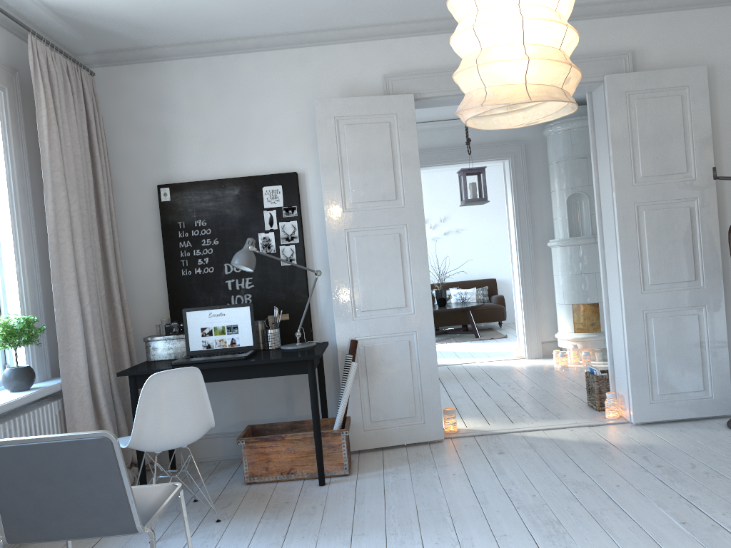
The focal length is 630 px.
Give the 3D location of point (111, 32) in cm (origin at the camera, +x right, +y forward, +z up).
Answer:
(-158, 392, 157)

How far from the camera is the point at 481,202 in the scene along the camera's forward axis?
222 inches

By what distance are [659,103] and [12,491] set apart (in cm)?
419

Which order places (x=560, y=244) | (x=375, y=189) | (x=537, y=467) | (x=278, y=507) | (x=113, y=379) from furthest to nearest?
(x=560, y=244) > (x=375, y=189) > (x=113, y=379) > (x=537, y=467) > (x=278, y=507)

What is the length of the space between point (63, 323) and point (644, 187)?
3684 millimetres

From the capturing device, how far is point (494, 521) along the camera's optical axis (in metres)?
2.93

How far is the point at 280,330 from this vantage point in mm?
4287

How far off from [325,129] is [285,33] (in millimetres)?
702

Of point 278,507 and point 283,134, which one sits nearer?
point 278,507

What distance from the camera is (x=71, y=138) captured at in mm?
3748

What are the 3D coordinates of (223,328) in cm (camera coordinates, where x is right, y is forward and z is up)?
(-89, 396, -27)

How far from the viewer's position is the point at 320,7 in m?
3.84

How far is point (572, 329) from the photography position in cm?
684

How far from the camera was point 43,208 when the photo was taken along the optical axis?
3.80 metres

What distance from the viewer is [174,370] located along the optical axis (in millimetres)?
3036

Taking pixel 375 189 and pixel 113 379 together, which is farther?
pixel 375 189

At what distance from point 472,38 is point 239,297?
297 centimetres

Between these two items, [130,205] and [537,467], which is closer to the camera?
[537,467]

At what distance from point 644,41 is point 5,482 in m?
4.39

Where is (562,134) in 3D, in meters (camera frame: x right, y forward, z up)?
(2.11, 6.79, 1.62)

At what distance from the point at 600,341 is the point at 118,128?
200 inches

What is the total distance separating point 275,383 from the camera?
436cm

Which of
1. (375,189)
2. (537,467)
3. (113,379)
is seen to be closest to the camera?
(537,467)
